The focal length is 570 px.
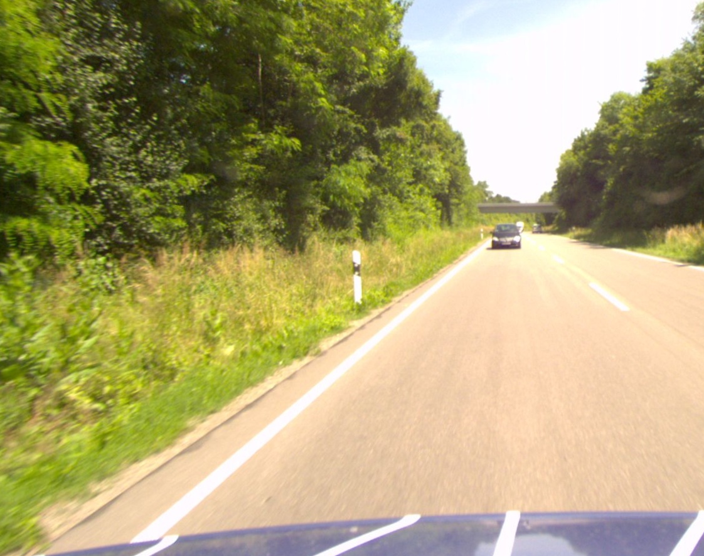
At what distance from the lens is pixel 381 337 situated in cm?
886

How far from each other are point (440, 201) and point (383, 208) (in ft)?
74.5

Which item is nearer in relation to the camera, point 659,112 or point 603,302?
point 603,302

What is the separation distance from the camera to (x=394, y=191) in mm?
36697

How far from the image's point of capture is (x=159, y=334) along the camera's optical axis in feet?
23.2

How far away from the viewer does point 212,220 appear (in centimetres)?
1413

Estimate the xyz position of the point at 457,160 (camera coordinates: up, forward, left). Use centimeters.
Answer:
(1149, 5518, -1055)

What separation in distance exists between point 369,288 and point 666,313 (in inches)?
304

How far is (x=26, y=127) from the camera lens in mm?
9617

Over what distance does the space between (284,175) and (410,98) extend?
9.98m

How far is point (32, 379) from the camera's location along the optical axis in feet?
18.8

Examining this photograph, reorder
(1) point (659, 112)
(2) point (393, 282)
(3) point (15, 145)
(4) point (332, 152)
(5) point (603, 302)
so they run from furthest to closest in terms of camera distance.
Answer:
1. (1) point (659, 112)
2. (4) point (332, 152)
3. (2) point (393, 282)
4. (5) point (603, 302)
5. (3) point (15, 145)

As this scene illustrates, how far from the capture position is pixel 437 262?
23.0m

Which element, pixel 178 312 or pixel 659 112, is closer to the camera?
pixel 178 312

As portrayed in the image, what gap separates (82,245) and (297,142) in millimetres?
9905

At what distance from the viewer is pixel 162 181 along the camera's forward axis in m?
12.0

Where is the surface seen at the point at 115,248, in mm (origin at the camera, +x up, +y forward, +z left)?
(552, 11145, 3726)

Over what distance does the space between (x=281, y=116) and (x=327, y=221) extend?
20.4 ft

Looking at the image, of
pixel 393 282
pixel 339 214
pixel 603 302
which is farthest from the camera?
pixel 339 214

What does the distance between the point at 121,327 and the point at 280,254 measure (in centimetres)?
1013

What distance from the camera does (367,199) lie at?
28368mm

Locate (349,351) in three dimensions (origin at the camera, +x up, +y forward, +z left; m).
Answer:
(-0.96, 8.05, -0.07)

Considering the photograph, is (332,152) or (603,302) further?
(332,152)
